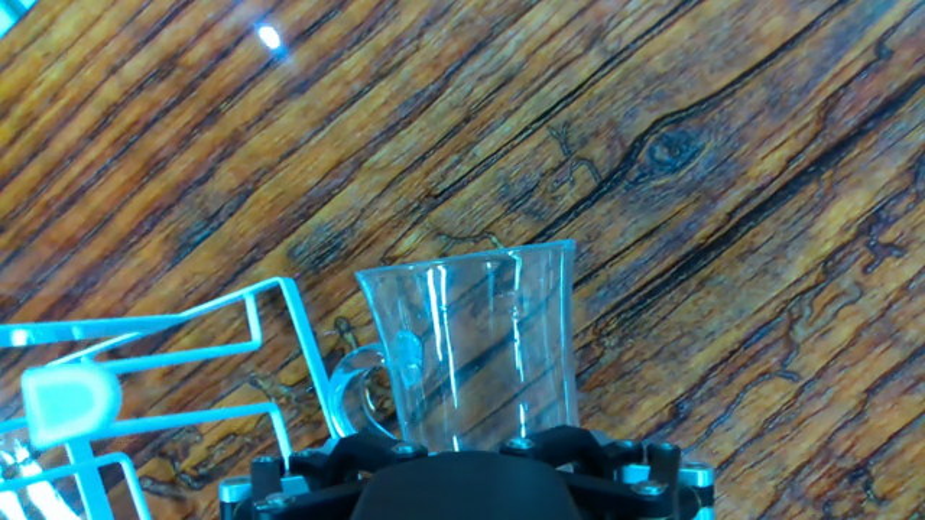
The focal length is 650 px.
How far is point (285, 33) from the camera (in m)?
0.330
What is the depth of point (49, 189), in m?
0.342
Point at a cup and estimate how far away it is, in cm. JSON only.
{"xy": [473, 353], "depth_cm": 27.1}
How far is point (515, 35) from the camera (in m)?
0.316
